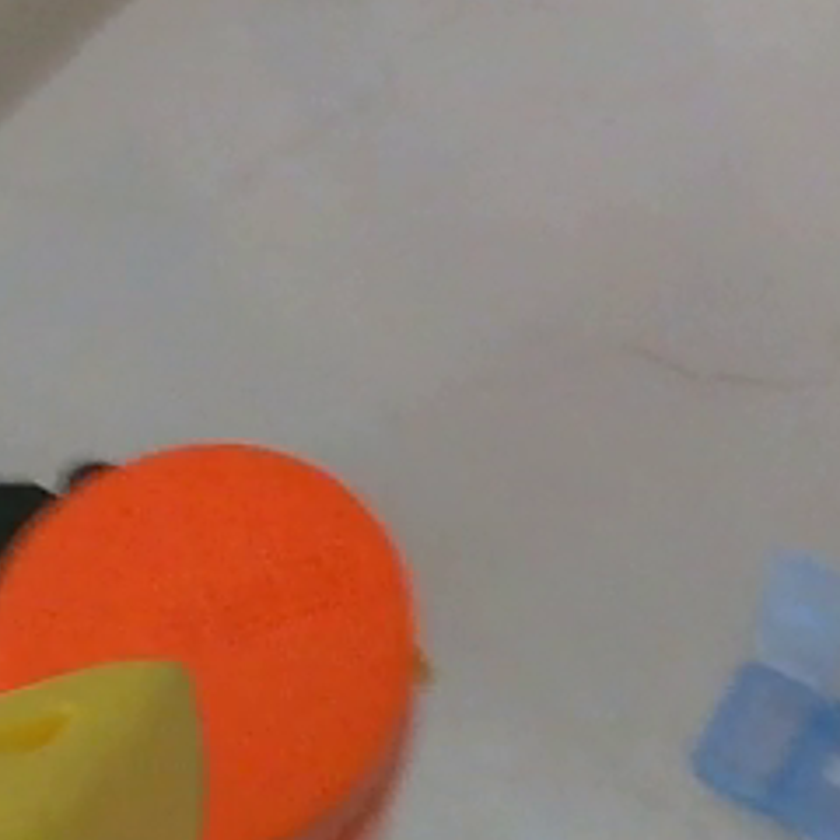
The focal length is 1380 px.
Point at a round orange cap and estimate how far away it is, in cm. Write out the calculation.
Position in the image: (218, 558)
Edges: (53, 509), (391, 764)
Apparent span = sqrt((391 - 53)^2 + (764 - 509)^2) = 423 px
Actual span ≈ 5.1 cm
Distance = focal length * actual span / apparent span = 1380 * 5.1 / 423 = 16.6 cm
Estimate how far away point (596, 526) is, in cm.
49.2
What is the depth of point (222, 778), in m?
0.152
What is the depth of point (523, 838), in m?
0.430
